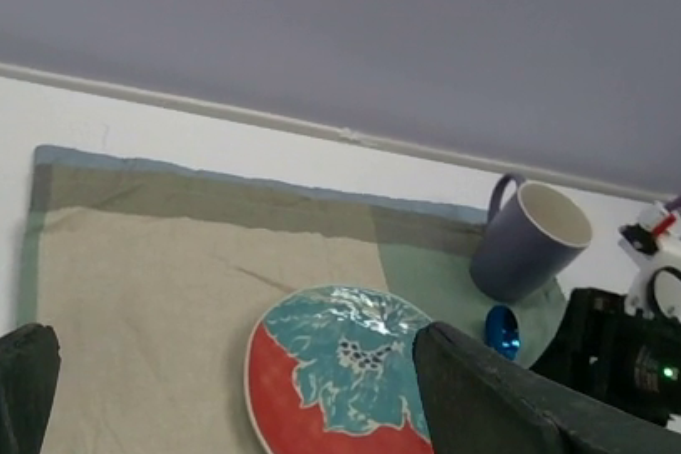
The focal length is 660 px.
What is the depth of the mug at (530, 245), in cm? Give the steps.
Physical size: about 8.3 cm
Edge pixels: (484, 230), (571, 259)
Size in the image = sqrt((571 - 484)^2 + (259 - 230)^2) = 92 px
Distance from the camera = focal length * physical size / size in the image = 660 * 8.3 / 92 = 59.5 cm
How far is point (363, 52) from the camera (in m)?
0.696
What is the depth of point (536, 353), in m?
0.611
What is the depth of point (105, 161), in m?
0.595
